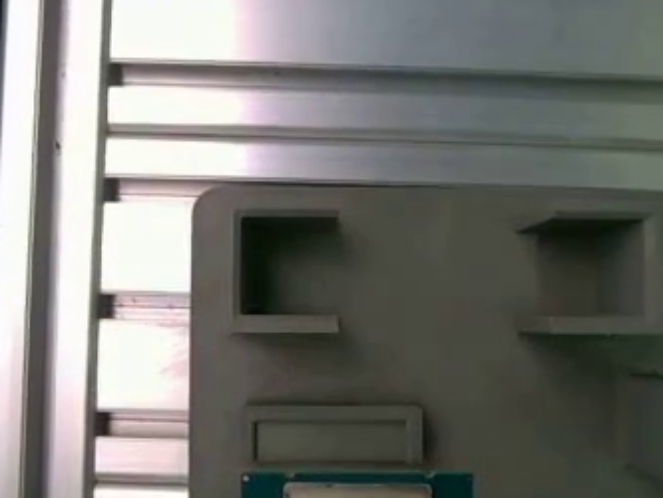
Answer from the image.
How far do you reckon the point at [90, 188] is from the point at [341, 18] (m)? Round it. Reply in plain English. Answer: The real-world distance between the point at [90, 188] and the point at [341, 18] is approximately 0.10 m.
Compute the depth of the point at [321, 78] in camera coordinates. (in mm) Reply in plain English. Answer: Seen from the camera, the point at [321, 78] lies at a depth of 276 mm.
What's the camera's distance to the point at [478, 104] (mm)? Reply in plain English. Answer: The point at [478, 104] lies at roughly 276 mm from the camera.
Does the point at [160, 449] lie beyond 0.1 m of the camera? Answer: yes
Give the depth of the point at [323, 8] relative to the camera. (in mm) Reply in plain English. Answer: The point at [323, 8] sits 276 mm from the camera.
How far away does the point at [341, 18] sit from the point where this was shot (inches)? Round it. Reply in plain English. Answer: Relative to the camera, the point at [341, 18] sits at a depth of 11 in.
